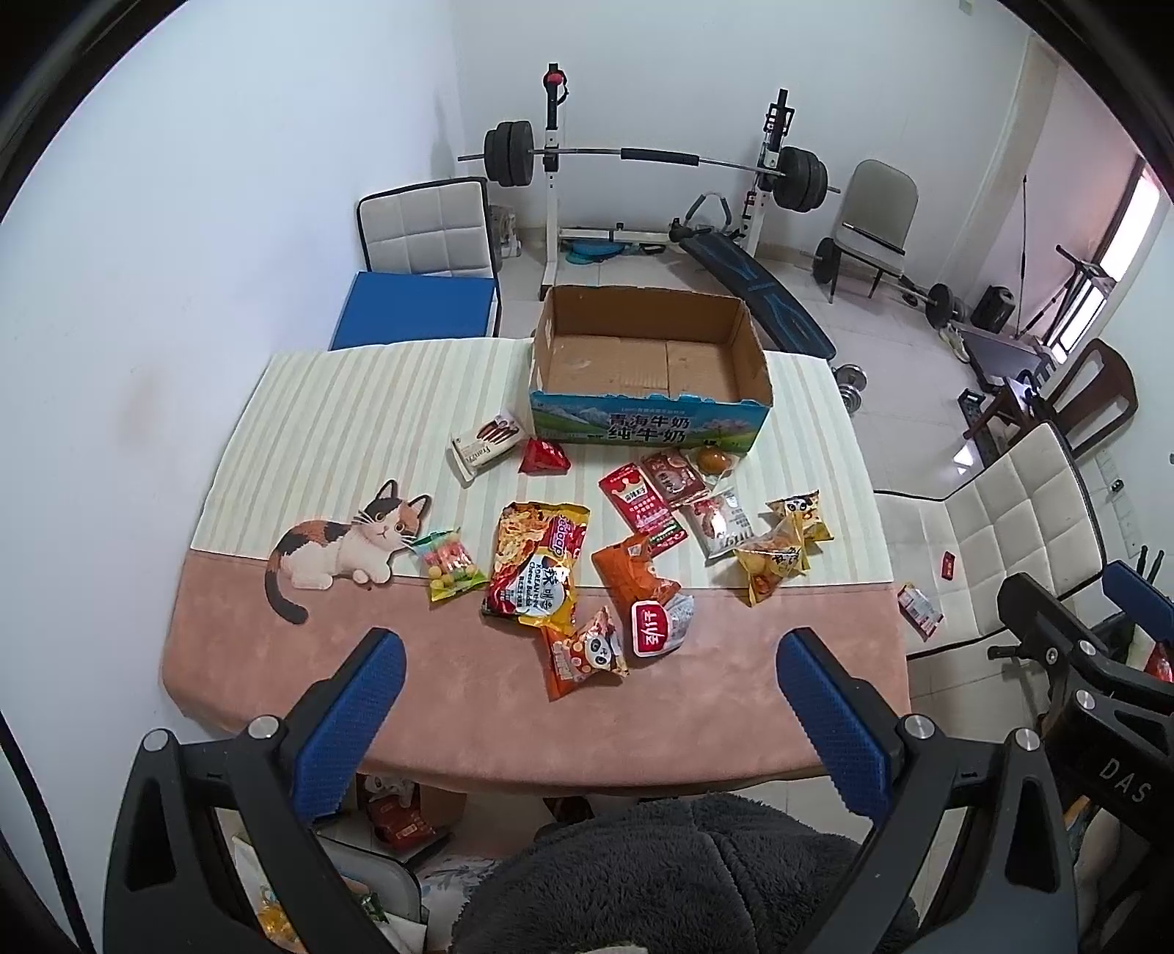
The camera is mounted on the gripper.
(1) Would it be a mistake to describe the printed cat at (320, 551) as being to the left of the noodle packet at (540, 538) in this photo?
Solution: no
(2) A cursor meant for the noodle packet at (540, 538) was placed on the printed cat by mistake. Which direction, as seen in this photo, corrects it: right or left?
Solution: right
